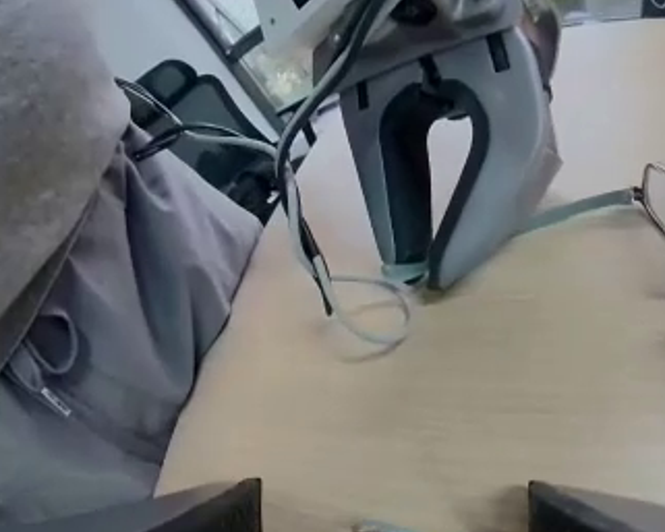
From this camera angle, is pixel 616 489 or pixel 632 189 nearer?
pixel 616 489

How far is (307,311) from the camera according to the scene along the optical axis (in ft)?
0.679

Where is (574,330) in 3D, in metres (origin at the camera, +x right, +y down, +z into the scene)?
(0.095, 0.022, 0.099)

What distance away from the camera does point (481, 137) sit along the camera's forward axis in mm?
109

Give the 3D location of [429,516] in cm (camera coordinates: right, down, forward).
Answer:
(3.2, 8.8, 8.5)

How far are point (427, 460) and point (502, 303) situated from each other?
0.252 feet

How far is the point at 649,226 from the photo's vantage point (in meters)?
0.104

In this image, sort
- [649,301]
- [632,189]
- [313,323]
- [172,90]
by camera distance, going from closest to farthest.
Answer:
1. [649,301]
2. [632,189]
3. [313,323]
4. [172,90]

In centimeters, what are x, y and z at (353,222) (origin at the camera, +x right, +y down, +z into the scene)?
(1.5, -3.4, 24.6)

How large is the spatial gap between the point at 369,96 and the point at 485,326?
0.117 meters

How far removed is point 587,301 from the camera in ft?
0.339

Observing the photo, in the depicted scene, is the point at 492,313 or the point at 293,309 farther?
the point at 293,309

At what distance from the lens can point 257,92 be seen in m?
2.045

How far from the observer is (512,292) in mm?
128

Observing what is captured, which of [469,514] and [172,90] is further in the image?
[172,90]

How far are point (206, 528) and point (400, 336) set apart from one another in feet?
0.384

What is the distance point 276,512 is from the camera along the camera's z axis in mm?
121

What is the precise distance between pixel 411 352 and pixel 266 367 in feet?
0.330

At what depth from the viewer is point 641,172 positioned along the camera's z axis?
0.416 ft

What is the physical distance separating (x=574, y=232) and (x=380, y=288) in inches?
4.30

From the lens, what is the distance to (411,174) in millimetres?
147

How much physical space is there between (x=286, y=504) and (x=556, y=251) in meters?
0.177

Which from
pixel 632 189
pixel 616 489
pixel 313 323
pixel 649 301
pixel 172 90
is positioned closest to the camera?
pixel 616 489
